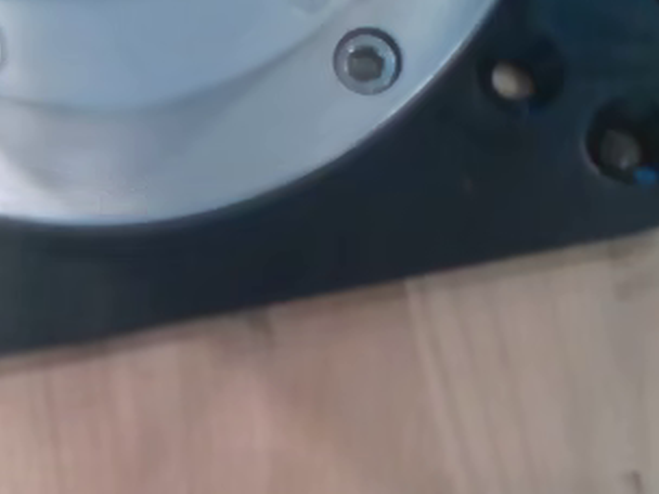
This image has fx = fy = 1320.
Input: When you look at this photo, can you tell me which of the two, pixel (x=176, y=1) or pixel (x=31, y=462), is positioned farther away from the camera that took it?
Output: Pixel (x=31, y=462).
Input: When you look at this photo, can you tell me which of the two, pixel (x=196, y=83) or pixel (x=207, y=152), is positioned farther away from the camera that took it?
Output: Pixel (x=207, y=152).
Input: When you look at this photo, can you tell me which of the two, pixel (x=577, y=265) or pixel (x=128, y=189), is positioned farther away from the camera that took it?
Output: Pixel (x=577, y=265).
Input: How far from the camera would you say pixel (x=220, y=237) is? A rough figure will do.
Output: Around 17 cm.
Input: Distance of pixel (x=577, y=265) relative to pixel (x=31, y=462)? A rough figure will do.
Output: Around 8 cm.
